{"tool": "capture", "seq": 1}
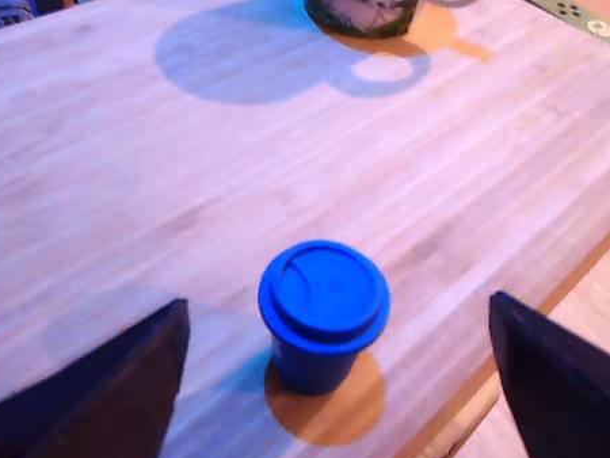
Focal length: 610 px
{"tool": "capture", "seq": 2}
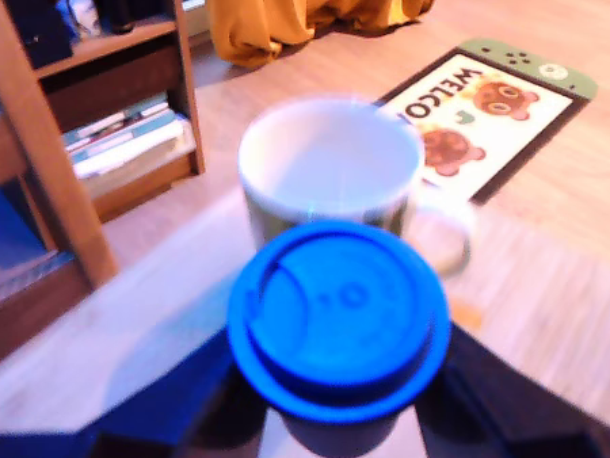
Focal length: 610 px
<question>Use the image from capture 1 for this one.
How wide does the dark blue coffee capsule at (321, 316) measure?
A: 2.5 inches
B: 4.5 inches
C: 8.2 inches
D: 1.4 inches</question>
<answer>D</answer>
